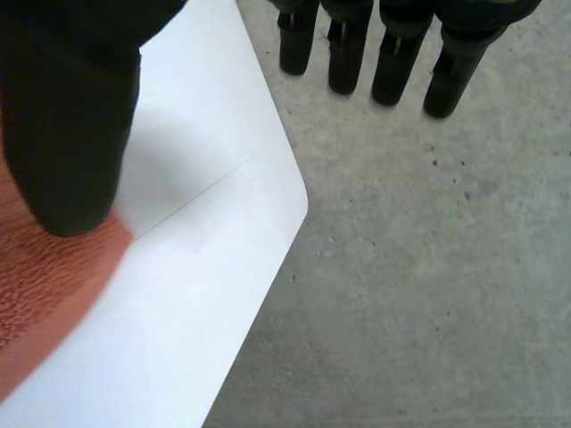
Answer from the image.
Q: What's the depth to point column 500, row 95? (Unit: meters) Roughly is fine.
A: Point column 500, row 95 sits about 0.48 m away.
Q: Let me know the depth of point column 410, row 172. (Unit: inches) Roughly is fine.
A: It's 22 in away.
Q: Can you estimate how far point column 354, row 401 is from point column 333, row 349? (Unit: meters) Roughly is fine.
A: Around 0.15 m, point to point.
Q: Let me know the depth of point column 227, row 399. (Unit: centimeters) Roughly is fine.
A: Looks like 88 cm.
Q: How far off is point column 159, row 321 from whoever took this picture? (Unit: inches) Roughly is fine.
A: Around 9 in.
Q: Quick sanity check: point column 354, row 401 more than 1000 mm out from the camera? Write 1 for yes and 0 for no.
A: 0
